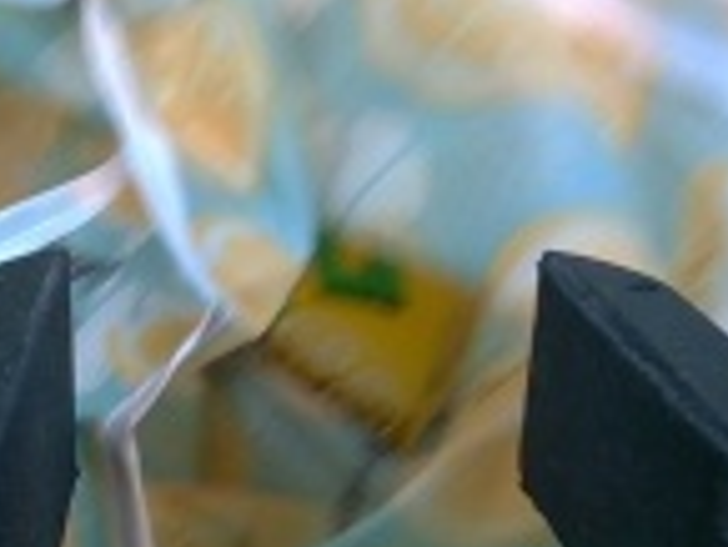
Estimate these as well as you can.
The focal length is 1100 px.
Operator: Find out if the point at <650, 509> is farther than 200 mm from the camera
a. No
b. Yes
Robot: a
Operator: Which lies at the greater depth: the point at <2, 398> or the point at <690, 313>?
a. the point at <2, 398>
b. the point at <690, 313>
Robot: b
Operator: does the camera sit more than 45 mm from the point at <720, 494>
a. No
b. Yes
Robot: b
